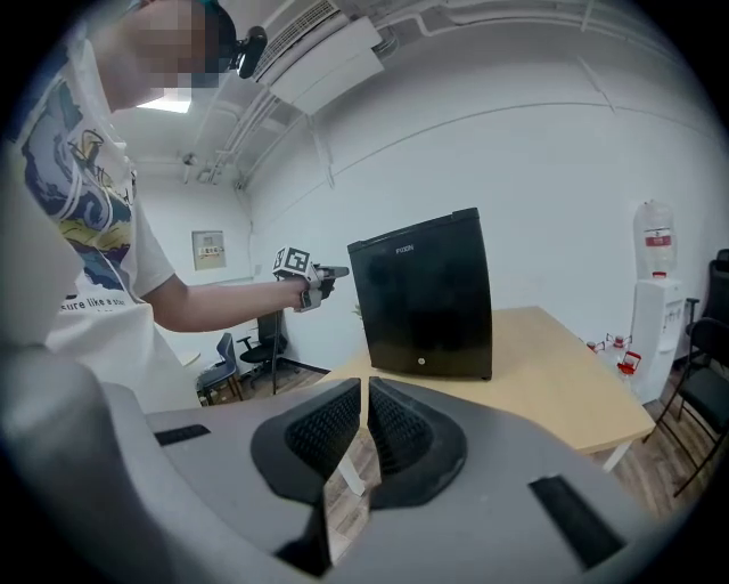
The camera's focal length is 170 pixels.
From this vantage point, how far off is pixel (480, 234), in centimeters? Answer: 36.9 cm.
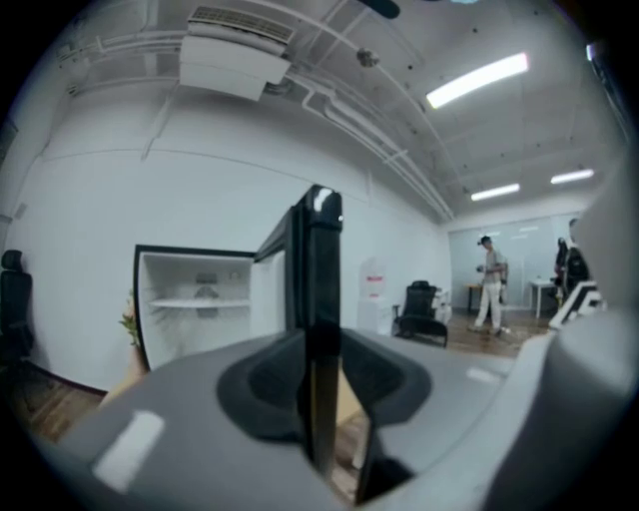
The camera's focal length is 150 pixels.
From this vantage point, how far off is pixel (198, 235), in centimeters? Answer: 95.7 cm.
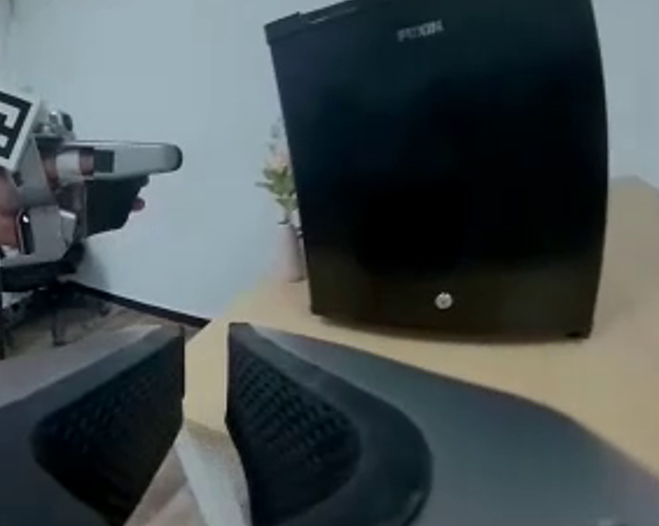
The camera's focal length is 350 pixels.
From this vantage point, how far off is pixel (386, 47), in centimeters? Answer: 38.5 cm.
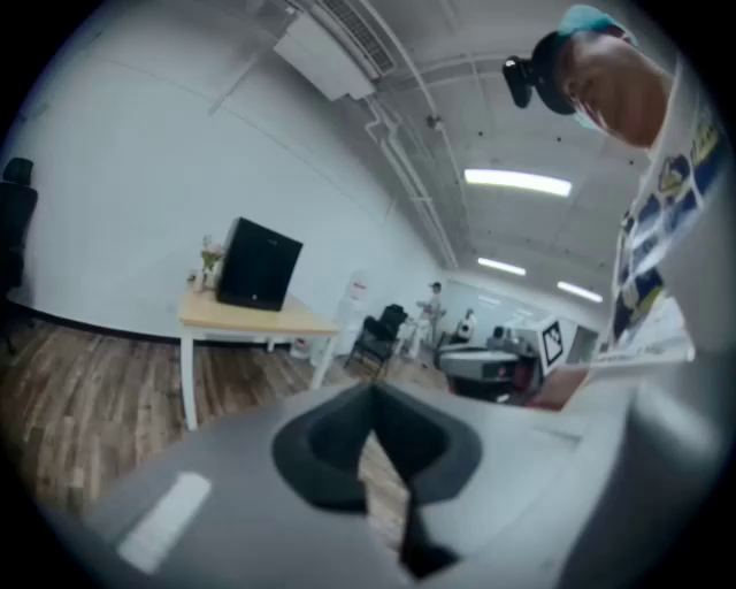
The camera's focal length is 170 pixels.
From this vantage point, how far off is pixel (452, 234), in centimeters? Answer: 403.5 cm.
